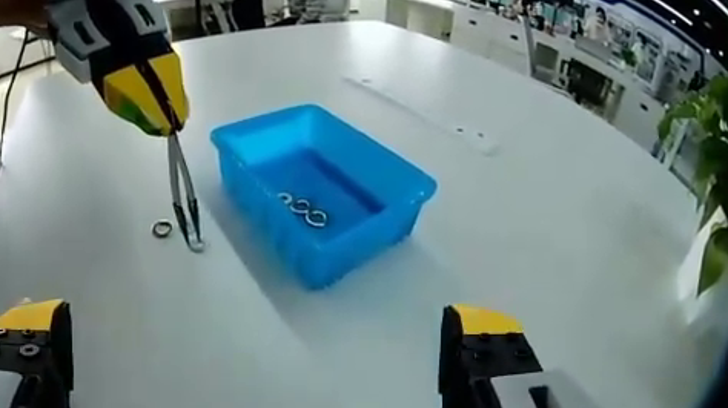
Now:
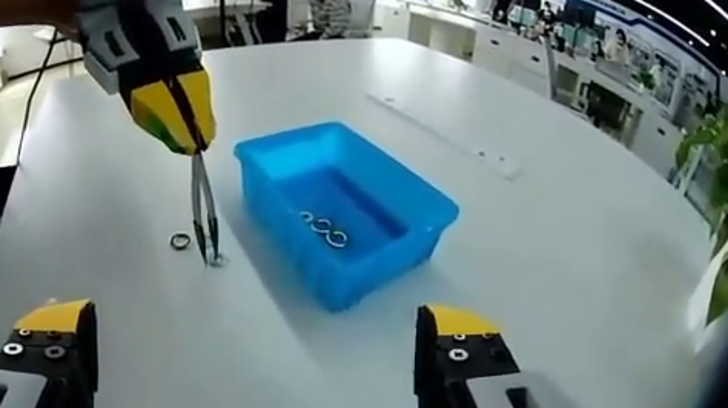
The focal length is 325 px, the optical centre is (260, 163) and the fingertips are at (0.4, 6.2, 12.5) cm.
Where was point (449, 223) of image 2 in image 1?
[427, 198]
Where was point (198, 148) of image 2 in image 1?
[173, 128]
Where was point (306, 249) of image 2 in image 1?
[286, 230]
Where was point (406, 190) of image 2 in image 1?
[384, 169]
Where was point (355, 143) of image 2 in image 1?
[331, 124]
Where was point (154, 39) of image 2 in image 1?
[123, 25]
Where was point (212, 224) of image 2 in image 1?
[192, 205]
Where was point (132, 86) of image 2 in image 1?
[104, 73]
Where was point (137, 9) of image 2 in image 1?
out of view
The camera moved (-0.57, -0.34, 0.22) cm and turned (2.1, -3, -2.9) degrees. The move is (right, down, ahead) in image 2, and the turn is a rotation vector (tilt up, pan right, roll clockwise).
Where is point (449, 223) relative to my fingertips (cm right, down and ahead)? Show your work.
In image 1: (427, 198)
Lens distortion: too large to triangulate
Depth by eye ≈ 20.3 cm
Right of the camera ≈ 13.6 cm
Down from the camera ≈ 4.3 cm
Offset = (right, down, depth) − fingertips = (13.6, 4.3, 20.3) − (0.4, 6.2, 12.5) = (13.2, -1.9, 7.8) cm
Would closing now pinch that exact spot? no
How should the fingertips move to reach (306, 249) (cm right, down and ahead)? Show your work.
In image 1: (286, 230)
Lens distortion: small
Corrected for the turn = (286, 230) rotated by (-2.1, 3, 2.9) degrees = (300, 245)
Parallax in x = 300 − 306 = -6 px, too small to triangulate
Depth by eye ≈ 21.1 cm
Right of the camera ≈ 3.1 cm
Down from the camera ≈ 5.7 cm
Offset = (right, down, depth) − fingertips = (3.1, 5.7, 21.1) − (0.4, 6.2, 12.5) = (2.7, -0.5, 8.6) cm
Would closing now pinch that exact spot? no
